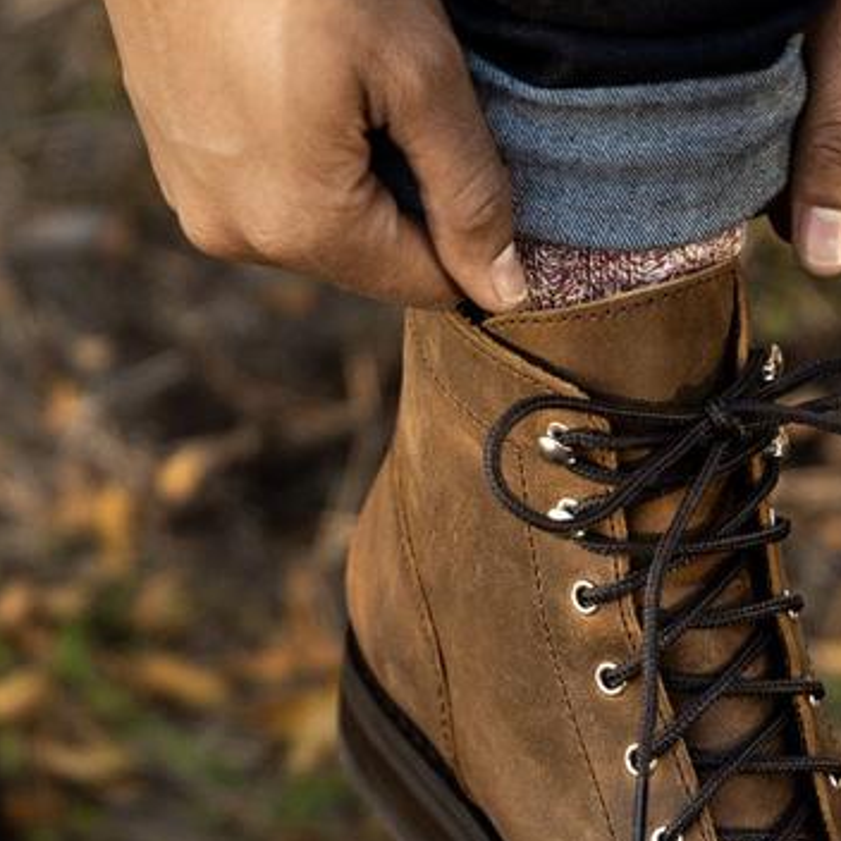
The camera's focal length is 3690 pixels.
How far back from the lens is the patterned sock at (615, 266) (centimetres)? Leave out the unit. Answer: 94.6
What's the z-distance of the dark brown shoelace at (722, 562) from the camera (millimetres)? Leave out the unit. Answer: 988
